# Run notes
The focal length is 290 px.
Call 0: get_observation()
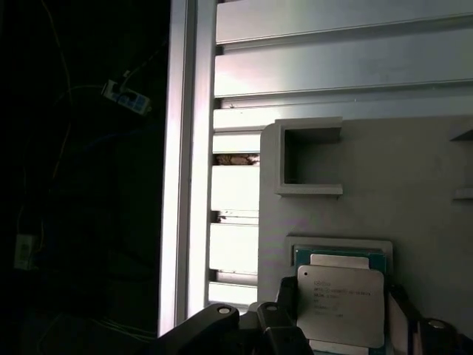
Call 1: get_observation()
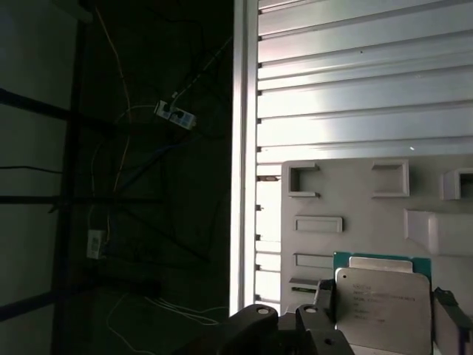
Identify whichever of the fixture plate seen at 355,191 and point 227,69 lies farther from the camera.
Point 227,69
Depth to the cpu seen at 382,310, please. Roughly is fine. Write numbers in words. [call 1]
Six inches
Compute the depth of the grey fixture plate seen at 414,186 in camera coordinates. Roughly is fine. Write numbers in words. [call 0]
Six inches
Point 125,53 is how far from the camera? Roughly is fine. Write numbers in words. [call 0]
Forty-three inches
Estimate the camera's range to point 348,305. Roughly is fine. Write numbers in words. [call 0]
Six inches
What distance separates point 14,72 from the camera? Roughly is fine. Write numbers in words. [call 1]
Fifty inches
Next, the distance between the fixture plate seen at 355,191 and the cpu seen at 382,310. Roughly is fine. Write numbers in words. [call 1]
Eight inches
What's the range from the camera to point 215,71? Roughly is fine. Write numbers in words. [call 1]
Fifty-one inches
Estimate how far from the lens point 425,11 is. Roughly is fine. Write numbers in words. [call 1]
Thirteen inches
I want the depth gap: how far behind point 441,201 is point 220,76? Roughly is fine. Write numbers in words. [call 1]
Thirty-nine inches
